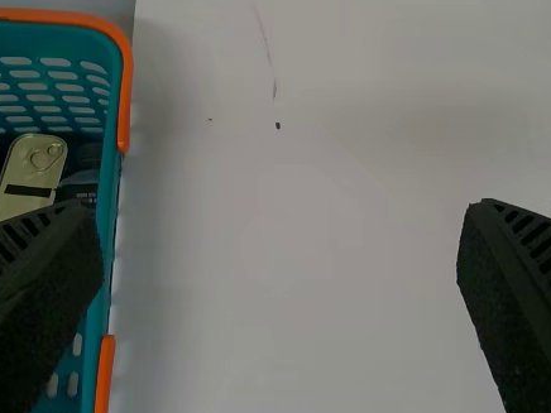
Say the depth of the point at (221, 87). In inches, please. 17.3 in
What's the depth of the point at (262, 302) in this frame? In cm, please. 38.4 cm
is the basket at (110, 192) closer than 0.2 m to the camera No
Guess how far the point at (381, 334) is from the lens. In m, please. 0.379 m
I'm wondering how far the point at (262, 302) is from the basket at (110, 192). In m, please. 0.137 m
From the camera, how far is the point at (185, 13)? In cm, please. 46.0 cm
